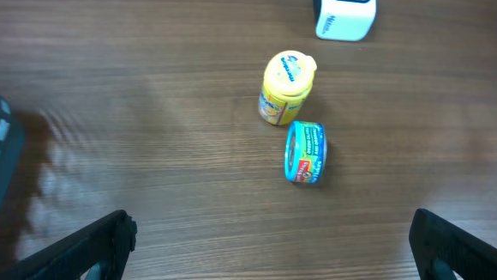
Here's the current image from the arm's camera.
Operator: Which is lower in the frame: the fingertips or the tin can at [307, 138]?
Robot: In the frame, the fingertips appear lower than the tin can at [307, 138].
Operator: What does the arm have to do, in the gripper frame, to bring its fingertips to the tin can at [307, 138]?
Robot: It's 3.9 cm to the right, 7.7 cm down and 20.2 cm forward in the gripper's frame.
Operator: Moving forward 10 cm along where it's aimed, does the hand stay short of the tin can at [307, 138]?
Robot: Yes
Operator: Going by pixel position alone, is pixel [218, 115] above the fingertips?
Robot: Yes.
